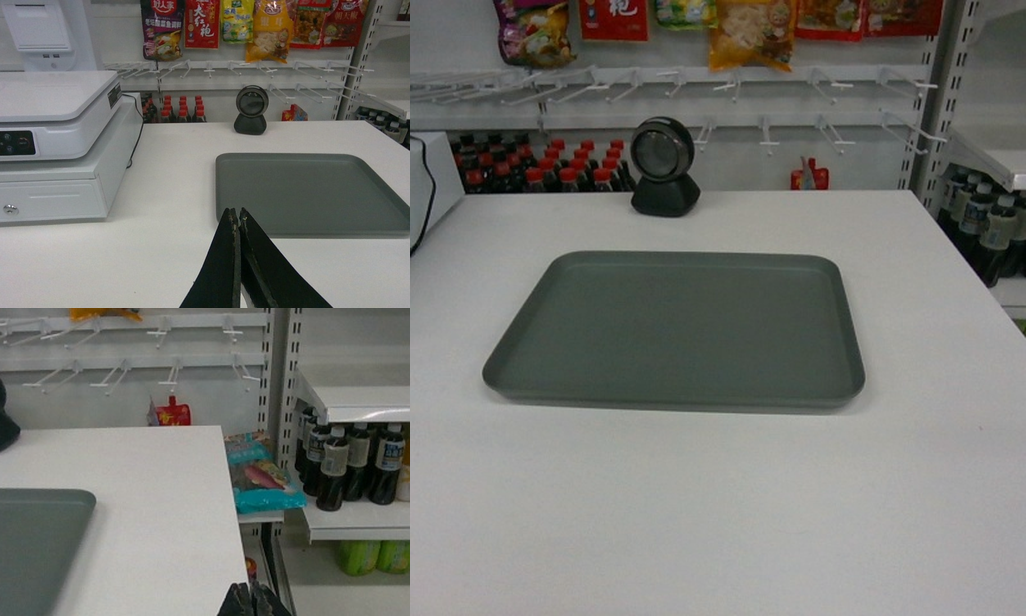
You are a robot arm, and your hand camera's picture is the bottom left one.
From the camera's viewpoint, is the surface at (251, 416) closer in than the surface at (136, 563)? Nope.
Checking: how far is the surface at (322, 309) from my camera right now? 1202 mm.
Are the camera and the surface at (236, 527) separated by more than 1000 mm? Nope.
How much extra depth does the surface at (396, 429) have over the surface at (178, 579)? 621 mm.
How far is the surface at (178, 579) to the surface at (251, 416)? 885 mm.
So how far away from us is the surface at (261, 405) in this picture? 1311 mm.
